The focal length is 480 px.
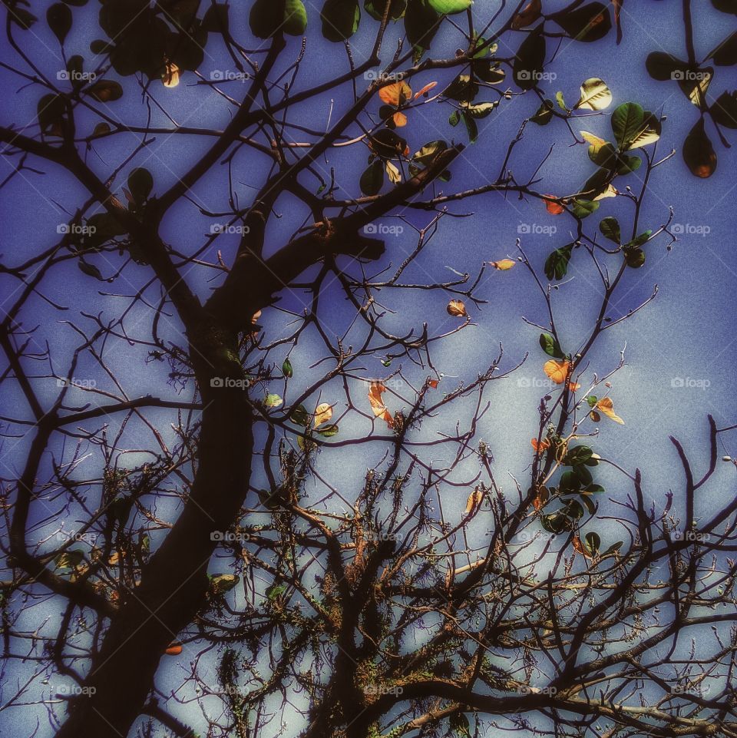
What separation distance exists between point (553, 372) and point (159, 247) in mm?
1693

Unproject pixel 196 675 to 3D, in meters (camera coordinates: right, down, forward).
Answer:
(-0.85, 1.51, 2.37)

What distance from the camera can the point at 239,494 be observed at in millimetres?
1524

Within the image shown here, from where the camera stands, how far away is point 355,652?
2.32 meters

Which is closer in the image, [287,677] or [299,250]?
[299,250]

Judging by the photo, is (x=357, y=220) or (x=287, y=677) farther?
(x=287, y=677)

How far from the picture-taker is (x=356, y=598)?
7.32ft

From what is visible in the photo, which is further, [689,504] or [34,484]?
[34,484]

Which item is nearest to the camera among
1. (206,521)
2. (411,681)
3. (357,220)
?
(206,521)

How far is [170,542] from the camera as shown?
4.82ft

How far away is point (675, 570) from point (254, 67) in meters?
1.99

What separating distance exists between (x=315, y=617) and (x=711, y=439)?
6.76 ft

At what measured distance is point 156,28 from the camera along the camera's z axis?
1.61 metres

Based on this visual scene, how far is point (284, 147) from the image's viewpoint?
203cm

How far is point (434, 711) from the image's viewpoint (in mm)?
2264

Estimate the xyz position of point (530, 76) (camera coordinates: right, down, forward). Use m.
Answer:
(0.60, -1.09, 1.80)

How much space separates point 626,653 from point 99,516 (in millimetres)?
1879

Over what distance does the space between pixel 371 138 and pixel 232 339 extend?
101cm

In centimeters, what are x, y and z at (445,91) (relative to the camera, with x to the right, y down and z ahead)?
(31, -112, 193)

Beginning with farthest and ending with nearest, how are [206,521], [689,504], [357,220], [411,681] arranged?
1. [411,681]
2. [357,220]
3. [206,521]
4. [689,504]

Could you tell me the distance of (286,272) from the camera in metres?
1.74

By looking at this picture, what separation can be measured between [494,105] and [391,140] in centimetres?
43

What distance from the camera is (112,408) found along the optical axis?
5.72 feet
